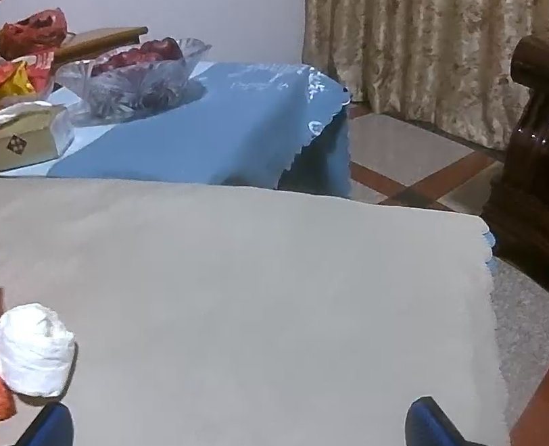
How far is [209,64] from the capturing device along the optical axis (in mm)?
892

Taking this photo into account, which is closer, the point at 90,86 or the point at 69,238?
the point at 69,238

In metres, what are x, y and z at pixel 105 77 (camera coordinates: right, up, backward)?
(-0.233, 0.215, -0.534)

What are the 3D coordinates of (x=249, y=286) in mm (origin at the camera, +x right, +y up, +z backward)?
(-17, -42, -277)

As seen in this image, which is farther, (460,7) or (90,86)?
(460,7)

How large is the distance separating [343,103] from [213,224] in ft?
1.951

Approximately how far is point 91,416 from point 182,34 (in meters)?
1.972

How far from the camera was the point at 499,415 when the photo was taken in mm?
197

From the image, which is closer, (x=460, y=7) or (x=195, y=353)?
(x=195, y=353)

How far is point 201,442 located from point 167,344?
0.229 feet

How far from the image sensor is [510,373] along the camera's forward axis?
758 mm

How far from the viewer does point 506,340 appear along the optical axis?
2.739 ft

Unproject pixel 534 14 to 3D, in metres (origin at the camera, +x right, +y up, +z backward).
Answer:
(1.123, 0.939, -1.368)

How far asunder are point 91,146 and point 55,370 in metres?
0.395

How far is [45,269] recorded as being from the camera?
297 millimetres

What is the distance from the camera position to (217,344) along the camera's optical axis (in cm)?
23.4

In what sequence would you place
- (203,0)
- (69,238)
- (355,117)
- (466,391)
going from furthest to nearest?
1. (355,117)
2. (203,0)
3. (69,238)
4. (466,391)

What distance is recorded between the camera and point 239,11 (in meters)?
1.990

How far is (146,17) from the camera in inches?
66.04

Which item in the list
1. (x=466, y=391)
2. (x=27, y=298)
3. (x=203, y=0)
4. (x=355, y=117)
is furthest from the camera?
(x=355, y=117)

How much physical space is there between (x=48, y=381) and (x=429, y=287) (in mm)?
250

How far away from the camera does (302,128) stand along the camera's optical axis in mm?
765

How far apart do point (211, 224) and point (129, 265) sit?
76 mm
